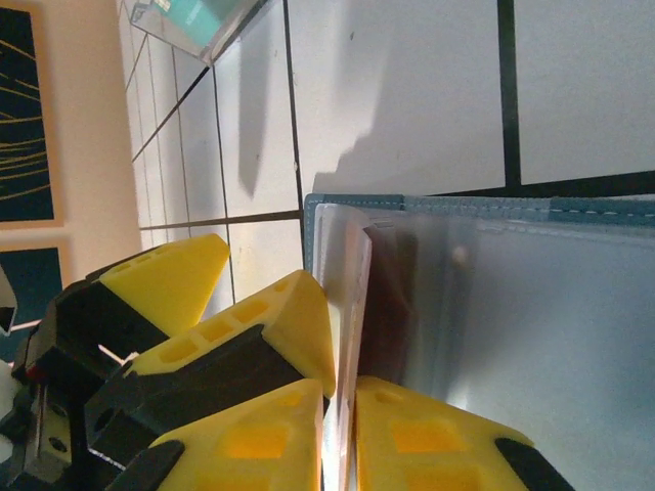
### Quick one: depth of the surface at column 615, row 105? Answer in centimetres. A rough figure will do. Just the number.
7

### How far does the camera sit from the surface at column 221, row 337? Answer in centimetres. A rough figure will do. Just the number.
11

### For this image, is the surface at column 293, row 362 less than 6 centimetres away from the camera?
no

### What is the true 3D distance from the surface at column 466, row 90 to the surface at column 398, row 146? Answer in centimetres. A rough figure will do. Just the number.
3

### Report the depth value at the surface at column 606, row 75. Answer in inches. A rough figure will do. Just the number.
3

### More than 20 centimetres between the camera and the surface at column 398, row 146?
no

